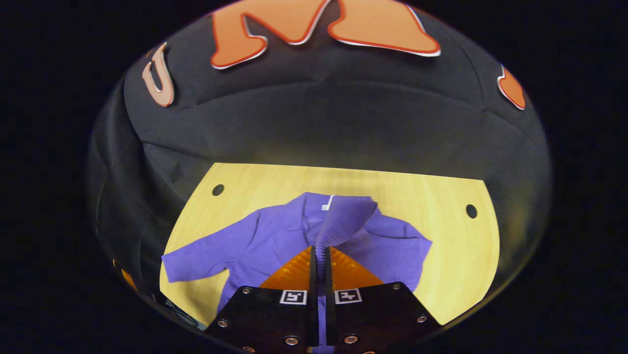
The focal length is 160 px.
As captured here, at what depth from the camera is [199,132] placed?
36.8cm

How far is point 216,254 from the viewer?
0.311 m

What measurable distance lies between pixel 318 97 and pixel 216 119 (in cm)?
26.7

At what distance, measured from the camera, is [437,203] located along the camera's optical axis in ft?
1.154

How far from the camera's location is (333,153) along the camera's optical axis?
401 millimetres

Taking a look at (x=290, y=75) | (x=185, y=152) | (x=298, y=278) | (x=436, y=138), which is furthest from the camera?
(x=185, y=152)

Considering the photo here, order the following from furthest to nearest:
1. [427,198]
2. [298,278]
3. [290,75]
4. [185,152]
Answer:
[185,152] → [427,198] → [290,75] → [298,278]

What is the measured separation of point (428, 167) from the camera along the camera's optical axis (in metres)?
0.375

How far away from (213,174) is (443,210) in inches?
32.69

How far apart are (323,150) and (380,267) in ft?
1.107

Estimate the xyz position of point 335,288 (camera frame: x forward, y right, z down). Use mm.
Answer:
(74, 12, 72)

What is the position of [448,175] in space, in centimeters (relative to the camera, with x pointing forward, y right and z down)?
(38.1, 44.0, -2.4)

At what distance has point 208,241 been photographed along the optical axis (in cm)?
33.8

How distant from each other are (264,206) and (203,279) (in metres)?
0.319

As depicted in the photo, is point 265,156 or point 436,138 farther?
point 265,156

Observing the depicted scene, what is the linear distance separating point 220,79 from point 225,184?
1.341ft

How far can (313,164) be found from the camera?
1.570ft

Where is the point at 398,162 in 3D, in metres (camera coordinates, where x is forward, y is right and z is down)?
(0.385, 0.228, -0.060)

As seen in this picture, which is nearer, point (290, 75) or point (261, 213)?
point (290, 75)

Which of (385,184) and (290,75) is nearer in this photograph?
(290,75)

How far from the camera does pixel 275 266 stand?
275 mm

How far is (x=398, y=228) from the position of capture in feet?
1.050

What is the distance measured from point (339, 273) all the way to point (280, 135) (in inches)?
13.73
